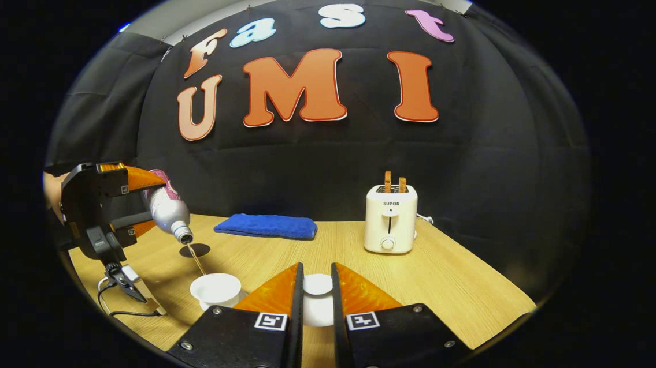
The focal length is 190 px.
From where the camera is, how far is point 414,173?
55.6 cm

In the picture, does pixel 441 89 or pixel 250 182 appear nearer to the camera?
pixel 441 89

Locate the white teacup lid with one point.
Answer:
(317, 304)

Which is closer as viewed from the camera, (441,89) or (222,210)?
(441,89)

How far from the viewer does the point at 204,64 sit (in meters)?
0.580

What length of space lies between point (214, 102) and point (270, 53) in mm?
338

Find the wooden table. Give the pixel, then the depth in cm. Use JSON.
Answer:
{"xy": [452, 283], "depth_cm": 23.6}

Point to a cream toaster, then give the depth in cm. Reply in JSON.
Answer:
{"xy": [389, 220], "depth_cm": 37.7}

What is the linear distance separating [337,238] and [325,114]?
443 mm

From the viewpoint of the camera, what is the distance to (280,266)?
376mm

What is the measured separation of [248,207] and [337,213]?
1.180ft

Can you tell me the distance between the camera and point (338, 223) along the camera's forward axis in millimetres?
659

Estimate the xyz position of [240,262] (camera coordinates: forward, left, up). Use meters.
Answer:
(0.379, 0.212, -0.221)

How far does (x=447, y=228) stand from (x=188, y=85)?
1383mm

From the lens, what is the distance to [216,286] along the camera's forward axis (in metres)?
0.186

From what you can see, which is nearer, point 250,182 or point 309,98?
point 309,98

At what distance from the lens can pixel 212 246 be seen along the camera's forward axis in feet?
1.487

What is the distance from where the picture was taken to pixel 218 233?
55.3 centimetres

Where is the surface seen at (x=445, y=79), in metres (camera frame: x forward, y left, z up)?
(0.424, -0.400, 0.387)

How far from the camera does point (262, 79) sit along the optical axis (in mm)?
567
